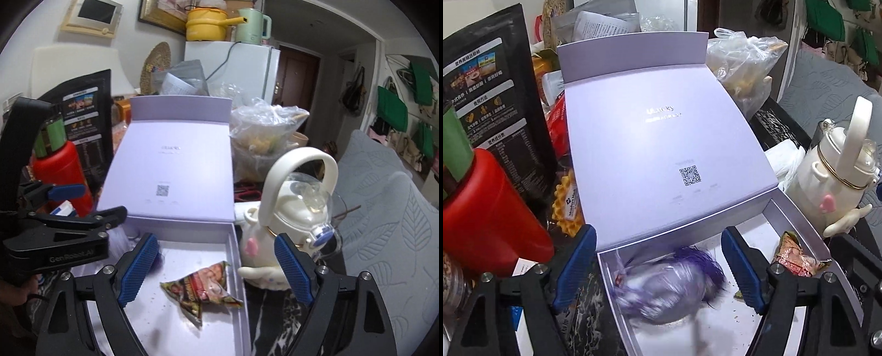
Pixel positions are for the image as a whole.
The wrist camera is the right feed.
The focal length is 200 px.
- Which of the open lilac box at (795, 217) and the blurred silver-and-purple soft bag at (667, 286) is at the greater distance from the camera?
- The open lilac box is further.
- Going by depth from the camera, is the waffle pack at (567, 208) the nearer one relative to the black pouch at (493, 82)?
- no
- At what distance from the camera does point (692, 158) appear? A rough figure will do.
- I'd estimate 0.22 m.
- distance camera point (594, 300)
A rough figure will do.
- Roughly 0.18 m.
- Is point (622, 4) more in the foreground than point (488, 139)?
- no
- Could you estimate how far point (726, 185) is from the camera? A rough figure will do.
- Roughly 0.21 m from the viewpoint.
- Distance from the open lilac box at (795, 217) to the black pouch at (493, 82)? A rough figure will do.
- That's roughly 0.37 m.
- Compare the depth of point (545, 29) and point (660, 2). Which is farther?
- Probably point (660, 2).
